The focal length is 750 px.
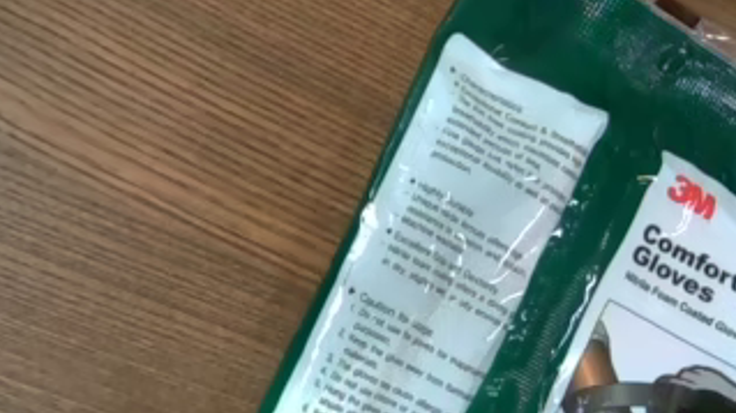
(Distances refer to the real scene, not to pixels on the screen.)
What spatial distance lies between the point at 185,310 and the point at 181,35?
0.075 meters

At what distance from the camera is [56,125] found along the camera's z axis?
0.191 meters

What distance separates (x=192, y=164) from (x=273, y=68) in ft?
0.117

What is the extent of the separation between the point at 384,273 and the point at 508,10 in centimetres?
8.5

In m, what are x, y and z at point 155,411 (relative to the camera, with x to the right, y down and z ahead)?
(-0.057, 0.055, 0.196)

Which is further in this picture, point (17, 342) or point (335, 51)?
point (335, 51)

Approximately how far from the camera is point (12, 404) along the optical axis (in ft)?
0.610

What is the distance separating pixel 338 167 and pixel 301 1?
0.160 feet

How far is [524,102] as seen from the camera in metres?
0.217

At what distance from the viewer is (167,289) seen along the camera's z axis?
0.198 metres

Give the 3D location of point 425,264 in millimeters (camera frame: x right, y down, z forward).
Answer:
(15, 15, 205)

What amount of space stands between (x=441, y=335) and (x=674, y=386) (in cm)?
7.0

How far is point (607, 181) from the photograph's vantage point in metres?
0.221

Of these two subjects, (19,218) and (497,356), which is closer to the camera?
(19,218)

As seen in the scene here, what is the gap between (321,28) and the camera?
8.40 inches

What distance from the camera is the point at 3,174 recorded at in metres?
0.187

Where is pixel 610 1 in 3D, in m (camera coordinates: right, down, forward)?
(0.072, -0.062, 0.233)

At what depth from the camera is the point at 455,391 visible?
20.8 centimetres

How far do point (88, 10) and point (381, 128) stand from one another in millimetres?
88

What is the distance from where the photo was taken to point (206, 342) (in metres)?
0.201

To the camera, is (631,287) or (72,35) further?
(631,287)
